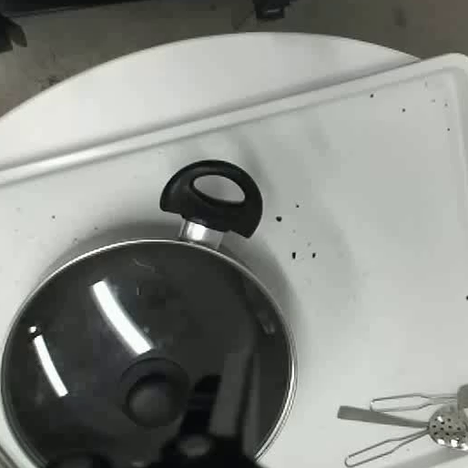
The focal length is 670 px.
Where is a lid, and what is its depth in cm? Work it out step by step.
Position in the image: (155, 312)
Edges: (12, 329), (274, 304)
Apparent span = √((274 − 12)² + (329 − 304)²) = 263 px
Actual span ≈ 23.1 cm
Distance from the camera = focal length × actual span / apparent span = 670 × 23.1 / 263 = 58.8 cm
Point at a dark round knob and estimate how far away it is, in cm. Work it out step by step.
Position in the image: (155, 401)
Edges: (155, 374), (155, 427)
Apparent span = 427 − 374 = 53 px
Actual span ≈ 4.7 cm
Distance from the camera = focal length × actual span / apparent span = 670 × 4.7 / 53 = 59.4 cm
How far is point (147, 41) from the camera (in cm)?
130.4
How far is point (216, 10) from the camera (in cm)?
130.8
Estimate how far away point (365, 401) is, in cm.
74.5
